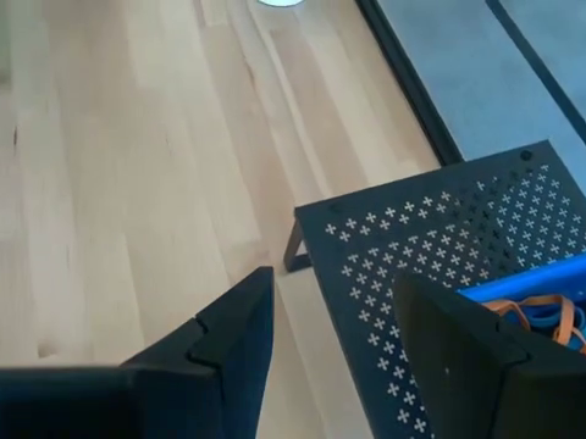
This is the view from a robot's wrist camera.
**Question:** remaining fingertip advance to the blue tray located at (573, 306) in centimeters?
**Answer:** 11.4 cm

**Question:** What direction, left or right, puts the gripper in line with the blue tray located at (573, 306)?
**Answer:** right

**Question:** Up-down offset from the TCP line to the blue tray located at (573, 306), per the wrist camera in centimeters?
**Answer:** down by 8.3 cm

